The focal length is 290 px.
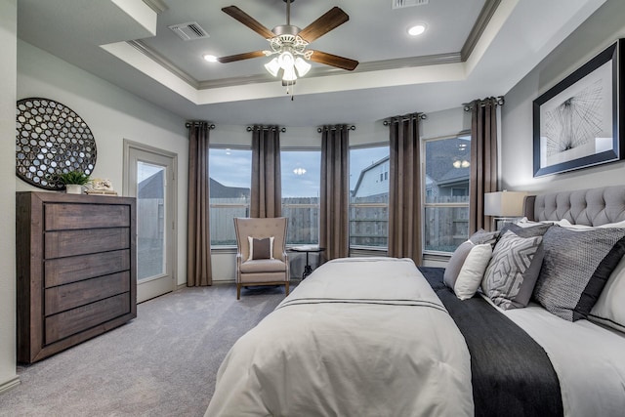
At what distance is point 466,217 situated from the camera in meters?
4.13

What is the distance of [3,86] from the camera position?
1.99 m

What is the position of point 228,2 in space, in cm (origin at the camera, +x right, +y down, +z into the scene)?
(-70, -172, 244)

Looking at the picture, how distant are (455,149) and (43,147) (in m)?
4.80

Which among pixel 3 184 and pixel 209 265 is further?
pixel 209 265

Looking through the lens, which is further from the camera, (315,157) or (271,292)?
(315,157)

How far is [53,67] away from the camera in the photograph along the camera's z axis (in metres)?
2.83

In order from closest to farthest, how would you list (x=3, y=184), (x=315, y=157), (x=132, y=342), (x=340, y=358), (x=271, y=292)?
1. (x=340, y=358)
2. (x=3, y=184)
3. (x=132, y=342)
4. (x=271, y=292)
5. (x=315, y=157)

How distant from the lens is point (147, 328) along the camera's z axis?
300cm

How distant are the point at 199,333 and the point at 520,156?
153 inches

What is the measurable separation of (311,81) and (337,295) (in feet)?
9.25

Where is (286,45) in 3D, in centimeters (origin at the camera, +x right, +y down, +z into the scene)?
(-21, -131, 235)

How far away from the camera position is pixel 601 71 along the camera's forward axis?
205 cm

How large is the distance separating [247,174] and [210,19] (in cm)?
276

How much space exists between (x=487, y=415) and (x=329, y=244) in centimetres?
376

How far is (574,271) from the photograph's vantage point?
4.77 ft

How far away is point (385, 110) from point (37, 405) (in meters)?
4.51

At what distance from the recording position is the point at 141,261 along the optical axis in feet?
12.8

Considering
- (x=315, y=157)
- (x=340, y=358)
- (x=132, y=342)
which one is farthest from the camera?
(x=315, y=157)

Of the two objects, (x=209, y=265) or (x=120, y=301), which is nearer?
(x=120, y=301)

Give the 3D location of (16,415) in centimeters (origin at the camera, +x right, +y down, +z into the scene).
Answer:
(-176, 123, 174)

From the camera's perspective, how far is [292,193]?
17.2 ft

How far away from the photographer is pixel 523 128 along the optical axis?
10.4 feet
